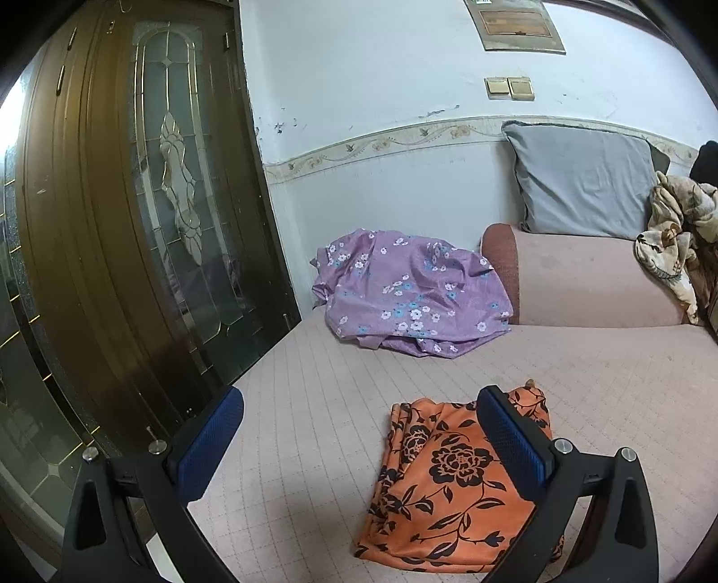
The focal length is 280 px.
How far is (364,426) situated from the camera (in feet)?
1.44

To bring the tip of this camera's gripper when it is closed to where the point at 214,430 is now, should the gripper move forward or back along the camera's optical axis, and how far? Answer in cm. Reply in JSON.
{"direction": "back", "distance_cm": 4.8}

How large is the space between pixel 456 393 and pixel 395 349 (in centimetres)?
20.6

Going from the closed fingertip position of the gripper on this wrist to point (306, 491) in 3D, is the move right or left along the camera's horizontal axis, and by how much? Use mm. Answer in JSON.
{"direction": "left", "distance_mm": 73}

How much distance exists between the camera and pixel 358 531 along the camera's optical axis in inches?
10.33

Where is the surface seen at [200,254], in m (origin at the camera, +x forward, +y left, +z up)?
(0.859, 0.560, 0.194)

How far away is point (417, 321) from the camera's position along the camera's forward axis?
60.5 cm

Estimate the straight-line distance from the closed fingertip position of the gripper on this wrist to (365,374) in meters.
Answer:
0.46

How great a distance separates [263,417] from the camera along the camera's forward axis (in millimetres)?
488

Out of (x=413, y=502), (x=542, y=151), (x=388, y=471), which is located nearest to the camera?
(x=413, y=502)

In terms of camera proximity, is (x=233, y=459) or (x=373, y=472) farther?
(x=233, y=459)

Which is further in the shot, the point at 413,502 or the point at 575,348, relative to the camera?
the point at 575,348

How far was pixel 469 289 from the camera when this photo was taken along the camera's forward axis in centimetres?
67.2

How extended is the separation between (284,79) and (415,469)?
4.768 ft

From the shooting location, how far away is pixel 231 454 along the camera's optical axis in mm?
402

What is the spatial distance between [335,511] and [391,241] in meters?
0.76

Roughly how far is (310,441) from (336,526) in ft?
0.55

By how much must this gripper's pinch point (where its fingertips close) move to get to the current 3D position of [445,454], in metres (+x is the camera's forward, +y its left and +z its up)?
(0.171, -0.112, -0.151)

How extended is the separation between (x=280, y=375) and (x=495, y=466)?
49.8 centimetres

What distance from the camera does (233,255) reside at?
0.99m

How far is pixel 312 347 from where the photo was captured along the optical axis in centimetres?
71.3

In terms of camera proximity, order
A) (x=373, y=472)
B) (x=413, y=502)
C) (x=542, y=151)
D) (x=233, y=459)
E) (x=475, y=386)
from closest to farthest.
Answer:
(x=413, y=502), (x=373, y=472), (x=233, y=459), (x=475, y=386), (x=542, y=151)

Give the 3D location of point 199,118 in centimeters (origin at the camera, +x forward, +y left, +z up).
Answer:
(74.0, 60.8, 73.3)

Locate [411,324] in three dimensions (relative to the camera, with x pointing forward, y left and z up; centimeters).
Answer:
(60.2, -11.9, -3.6)

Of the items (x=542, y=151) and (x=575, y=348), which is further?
(x=542, y=151)

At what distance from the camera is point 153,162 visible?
628 millimetres
